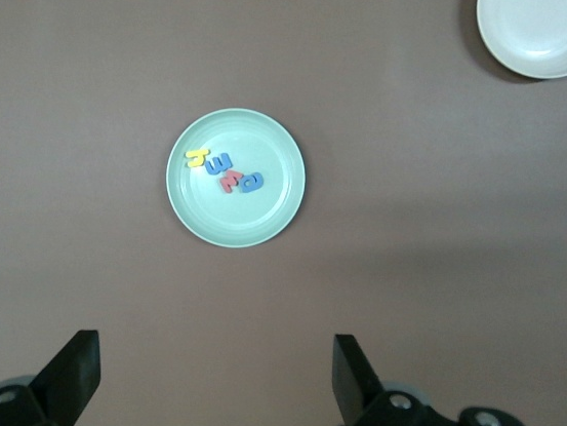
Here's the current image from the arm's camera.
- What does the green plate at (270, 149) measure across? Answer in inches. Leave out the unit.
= 7.9
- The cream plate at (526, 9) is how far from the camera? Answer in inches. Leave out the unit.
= 21.9
